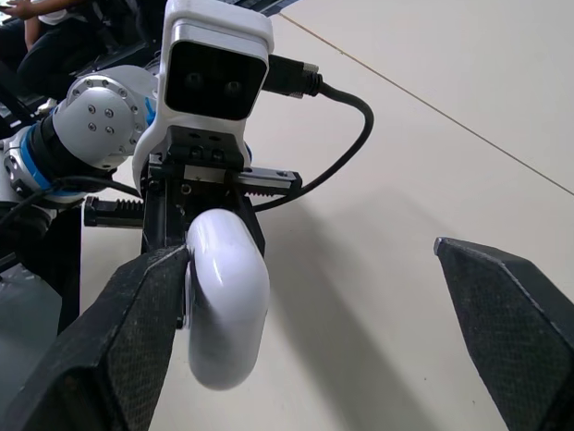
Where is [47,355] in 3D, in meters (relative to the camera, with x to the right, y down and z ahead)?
(-0.037, 0.022, 0.056)

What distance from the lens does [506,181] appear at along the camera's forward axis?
0.918ft

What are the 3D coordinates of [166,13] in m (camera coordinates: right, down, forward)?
(-0.047, -0.078, 0.139)

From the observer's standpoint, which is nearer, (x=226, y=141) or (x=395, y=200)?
(x=226, y=141)

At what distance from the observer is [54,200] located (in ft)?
0.933

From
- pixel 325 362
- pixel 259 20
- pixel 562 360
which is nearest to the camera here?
pixel 562 360

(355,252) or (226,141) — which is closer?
(226,141)

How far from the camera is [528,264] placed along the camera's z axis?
7.4 centimetres

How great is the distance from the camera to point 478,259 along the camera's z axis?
0.272 feet

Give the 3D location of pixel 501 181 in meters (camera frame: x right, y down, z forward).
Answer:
(0.168, -0.026, 0.281)

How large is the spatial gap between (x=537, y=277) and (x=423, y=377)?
0.157 meters

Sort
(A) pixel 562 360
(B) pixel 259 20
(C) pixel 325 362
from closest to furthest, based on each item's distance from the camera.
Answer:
(A) pixel 562 360 < (B) pixel 259 20 < (C) pixel 325 362

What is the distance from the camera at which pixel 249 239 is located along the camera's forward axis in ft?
0.330

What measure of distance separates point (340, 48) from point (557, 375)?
50.9 cm

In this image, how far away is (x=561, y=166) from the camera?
274 millimetres

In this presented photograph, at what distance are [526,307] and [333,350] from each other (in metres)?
0.177

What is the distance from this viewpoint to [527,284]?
0.226 ft

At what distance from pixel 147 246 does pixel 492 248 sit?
0.398 feet

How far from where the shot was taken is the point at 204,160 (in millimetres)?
164

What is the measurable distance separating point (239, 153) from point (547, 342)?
0.142m

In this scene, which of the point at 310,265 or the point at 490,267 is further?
the point at 310,265

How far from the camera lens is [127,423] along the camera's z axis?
0.062 m

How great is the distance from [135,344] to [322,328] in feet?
0.621
